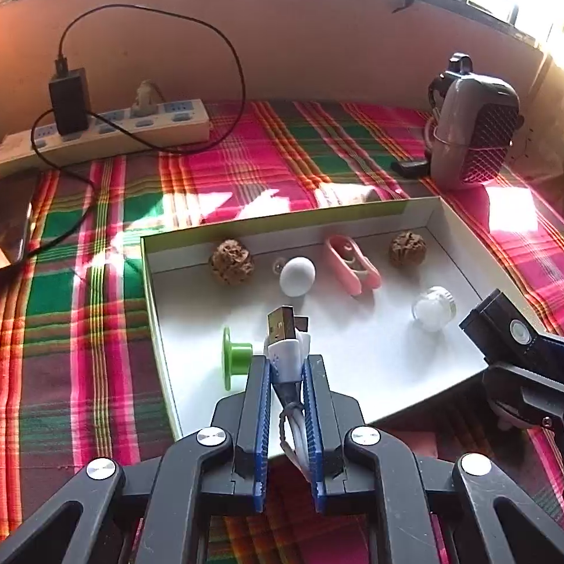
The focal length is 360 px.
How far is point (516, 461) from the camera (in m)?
0.170
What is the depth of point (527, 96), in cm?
57.5
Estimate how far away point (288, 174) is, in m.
0.342
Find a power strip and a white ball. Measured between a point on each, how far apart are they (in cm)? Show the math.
Power strip: pixel (179, 122), depth ≈ 34.8 cm
White ball: pixel (299, 274), depth ≈ 22.5 cm
Offset in the image plane ≈ 20.3 cm
Depth offset = 34.8 − 22.5 = 12.3 cm
Straight-line distance = √(offset in the image plane² + depth offset²) = √(20.3² + 12.3²) = 23.7 cm
